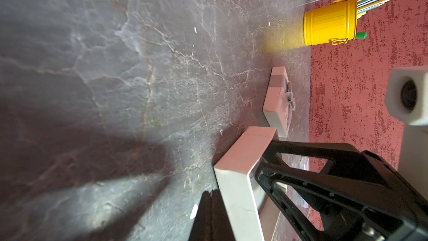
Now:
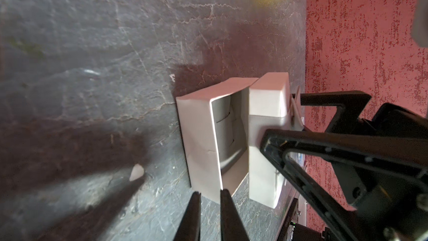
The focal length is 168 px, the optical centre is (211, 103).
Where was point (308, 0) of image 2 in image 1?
[312, 50]
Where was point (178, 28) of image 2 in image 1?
[227, 93]
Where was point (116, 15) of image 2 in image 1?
[196, 92]
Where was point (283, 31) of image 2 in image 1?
[293, 80]
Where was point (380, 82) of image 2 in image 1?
[379, 130]
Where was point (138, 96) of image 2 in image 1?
[201, 150]
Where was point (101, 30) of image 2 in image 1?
[188, 104]
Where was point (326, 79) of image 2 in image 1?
[329, 122]
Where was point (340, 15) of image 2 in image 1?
[341, 66]
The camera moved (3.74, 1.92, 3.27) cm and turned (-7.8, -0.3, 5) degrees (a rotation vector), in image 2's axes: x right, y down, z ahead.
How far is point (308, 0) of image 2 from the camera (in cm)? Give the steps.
In image 1: (312, 50)
Lens distortion: small, but non-square pixels can throw off triangulation
Depth ≈ 57.8 cm
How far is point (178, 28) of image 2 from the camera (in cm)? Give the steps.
In image 1: (227, 93)
Lens distortion: small
With the camera's turn undone = (227, 93) rotated by (7.8, 0.3, -5) degrees = (226, 68)
Parallax in x = 226 − 178 = 48 px
Pixels from centre = 226 − 211 = 15 px
Depth = (focal length × move right − pixels from centre × move ahead) / parallax = (168 × 3.74 − 15 × 3.27) / 48 = (628.32 − 49.05) / 48 = 579.27 / 48 = 12.1 cm
